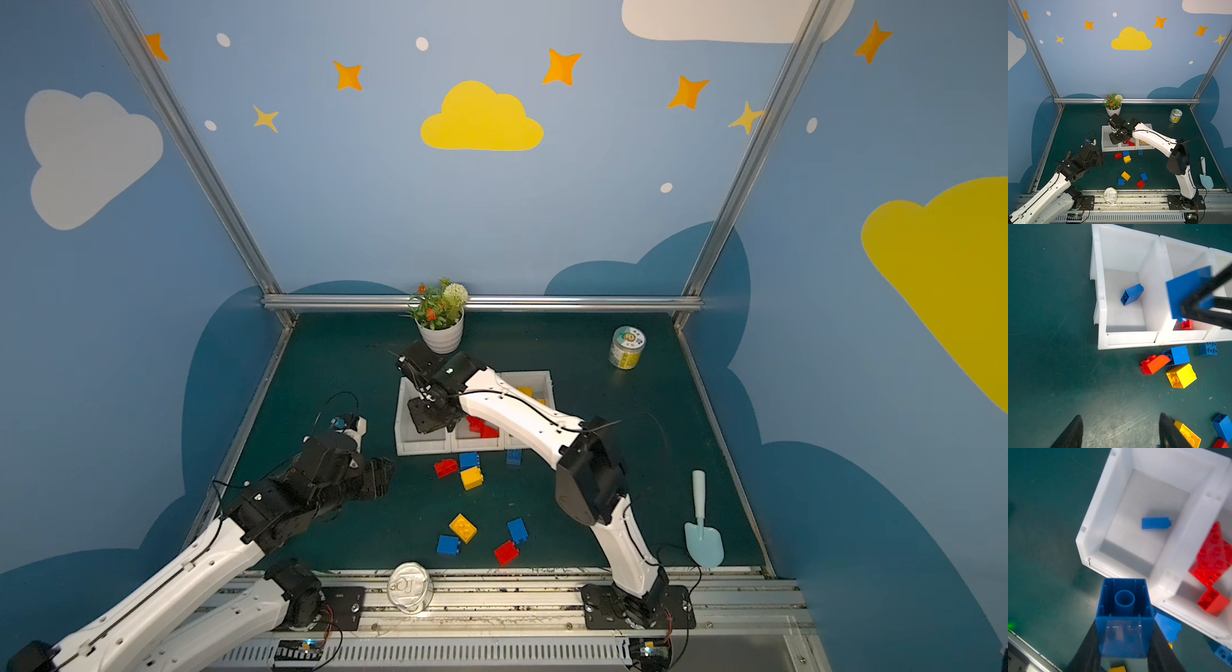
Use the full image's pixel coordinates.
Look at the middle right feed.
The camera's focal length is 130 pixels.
| claw alignment to the blue brick at (1132, 294) | Right 2.4 cm, up 5.8 cm |
| end effector to the blue brick at (1132, 294) axial | 18.6 cm |
